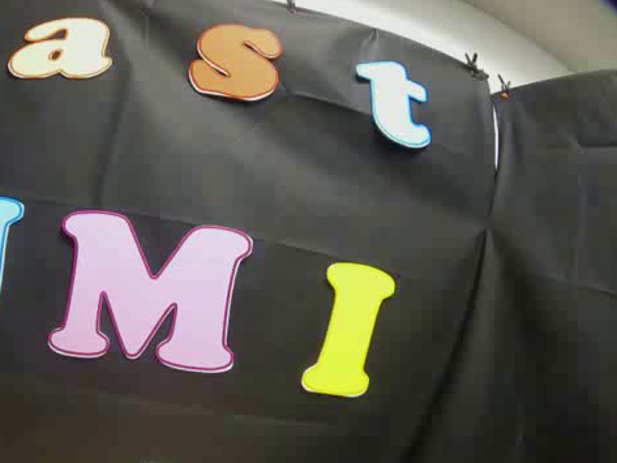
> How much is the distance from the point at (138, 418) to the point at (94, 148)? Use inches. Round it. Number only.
25
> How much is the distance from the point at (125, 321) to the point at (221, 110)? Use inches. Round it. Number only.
21
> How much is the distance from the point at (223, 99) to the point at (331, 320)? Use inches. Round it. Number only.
23
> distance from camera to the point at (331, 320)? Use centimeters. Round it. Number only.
87
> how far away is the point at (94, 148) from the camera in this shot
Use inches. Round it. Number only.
31
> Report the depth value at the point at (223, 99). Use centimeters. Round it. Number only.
89
